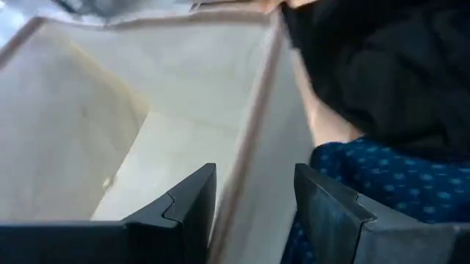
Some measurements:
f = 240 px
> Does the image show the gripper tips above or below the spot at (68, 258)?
In the image, the gripper tips are above the spot at (68, 258).
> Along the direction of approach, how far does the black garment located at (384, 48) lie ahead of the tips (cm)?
It's 18.5 centimetres.
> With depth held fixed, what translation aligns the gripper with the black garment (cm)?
15.4 centimetres to the right and 5.7 centimetres up.
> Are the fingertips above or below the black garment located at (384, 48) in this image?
The fingertips appear below the black garment located at (384, 48) in the image.
